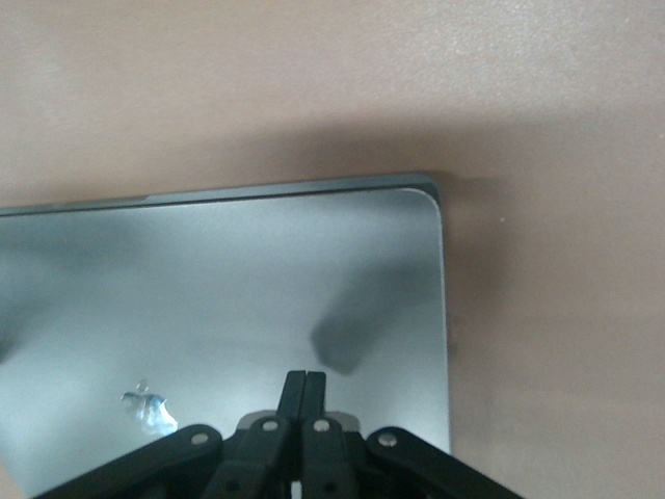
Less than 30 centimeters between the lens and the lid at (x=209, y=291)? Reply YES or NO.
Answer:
YES
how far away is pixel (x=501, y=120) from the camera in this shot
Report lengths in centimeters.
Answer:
13.5
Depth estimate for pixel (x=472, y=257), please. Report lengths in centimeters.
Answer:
15.3
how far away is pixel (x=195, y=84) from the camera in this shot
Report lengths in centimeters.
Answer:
15.8
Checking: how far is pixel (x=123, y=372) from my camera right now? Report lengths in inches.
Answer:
8.4
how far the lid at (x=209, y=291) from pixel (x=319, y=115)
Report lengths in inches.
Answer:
3.6
